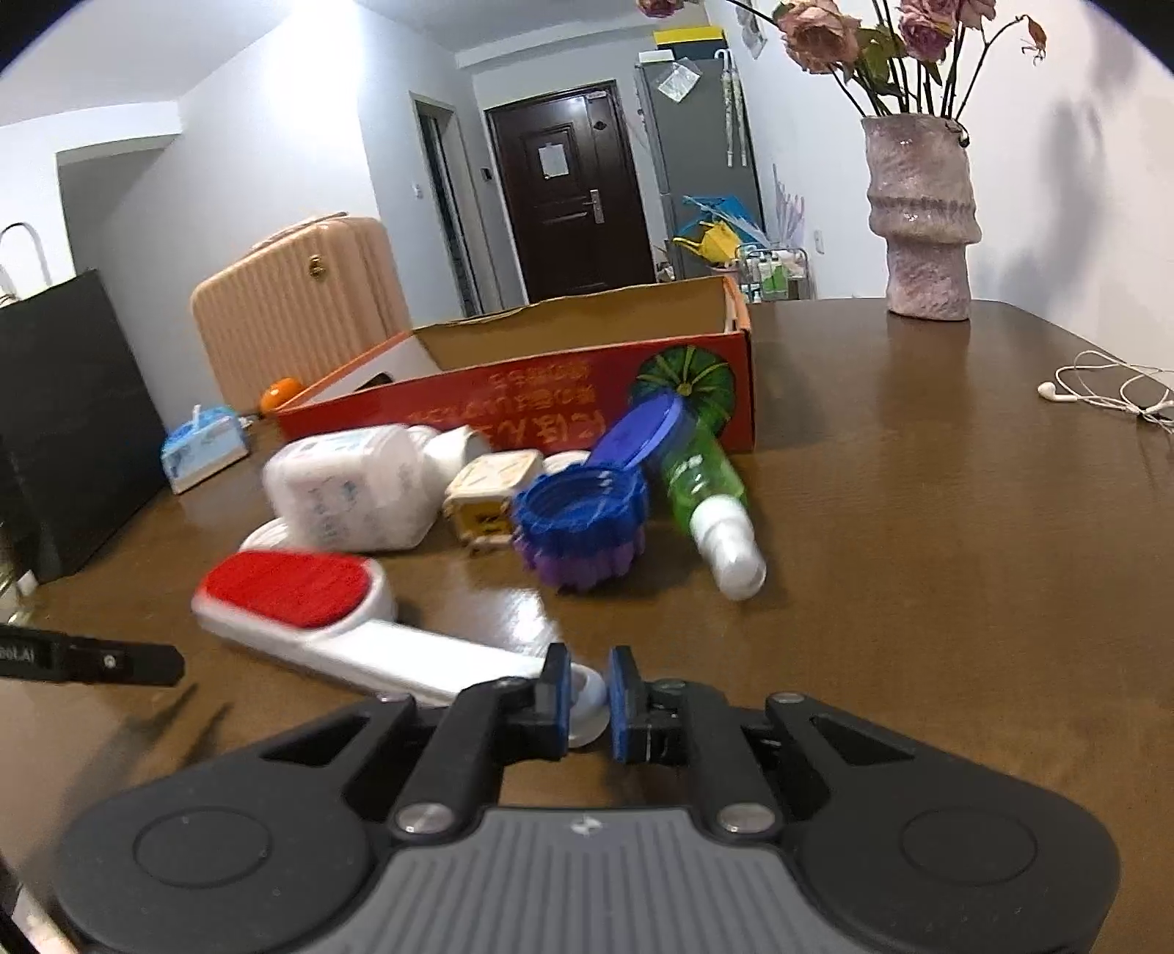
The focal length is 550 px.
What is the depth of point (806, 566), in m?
0.209
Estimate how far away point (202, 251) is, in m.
2.469
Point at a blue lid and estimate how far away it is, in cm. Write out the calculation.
Pixel: (605, 501)
Edges: (518, 530), (647, 492)
Size in the image = √((647 − 518)² + (530 − 492)²) = 134 px
Real size ≈ 5.3 cm
Depth = focal length × real size ÷ size in the image = 550 × 5.3 ÷ 134 = 21.8 cm
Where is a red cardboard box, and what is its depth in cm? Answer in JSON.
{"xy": [544, 376], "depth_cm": 29.5}
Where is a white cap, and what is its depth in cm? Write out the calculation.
Pixel: (719, 525)
Edges: (705, 558), (754, 537)
Size in the image = √((754 − 705)² + (558 − 537)²) = 53 px
Real size ≈ 2.0 cm
Depth = focal length × real size ÷ size in the image = 550 × 2.0 ÷ 53 = 20.8 cm
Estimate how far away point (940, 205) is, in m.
0.406
